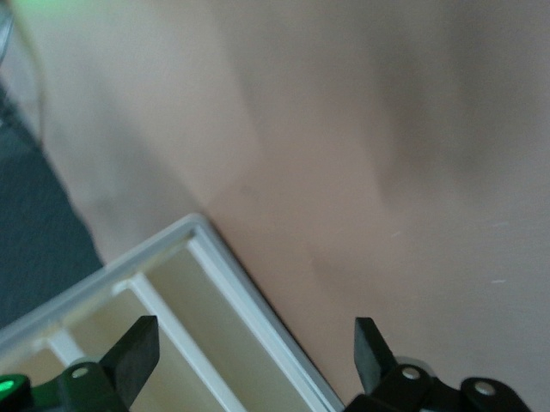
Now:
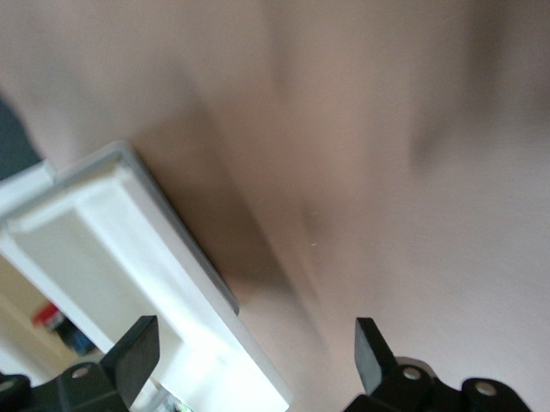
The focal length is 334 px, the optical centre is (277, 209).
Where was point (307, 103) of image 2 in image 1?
[472, 44]
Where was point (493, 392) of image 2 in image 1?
on the gripper
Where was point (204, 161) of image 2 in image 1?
[304, 205]
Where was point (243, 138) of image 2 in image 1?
[363, 147]
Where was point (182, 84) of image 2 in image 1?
[274, 108]
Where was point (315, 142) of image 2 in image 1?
[491, 101]
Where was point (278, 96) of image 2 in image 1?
[421, 57]
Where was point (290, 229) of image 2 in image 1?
[446, 266]
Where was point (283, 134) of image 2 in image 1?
[430, 112]
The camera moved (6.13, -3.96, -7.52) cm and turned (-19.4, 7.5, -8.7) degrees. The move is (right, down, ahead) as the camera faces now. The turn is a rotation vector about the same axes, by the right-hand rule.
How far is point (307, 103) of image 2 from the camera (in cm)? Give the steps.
Same point in image 1: (472, 44)
Lens distortion: small
Without the rotation = (472, 44) rotated by (19.4, -7.5, 8.7) degrees = (491, -71)
Parallax in x = 491 - 307 = 184 px
Pixels from centre = 491 - 277 = 214 px
Depth = (focal length * move right - pixels from centre * move ahead) / parallax = (334 * 6.13 - 214 * (-7.52)) / 184 = (2047.42 - (-1609.28)) / 184 = 3656.7 / 184 = 19.9 cm
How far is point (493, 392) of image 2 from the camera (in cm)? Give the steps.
Same point in image 1: it moves with the camera, so can't triangulate
Depth ~ 9.2 cm
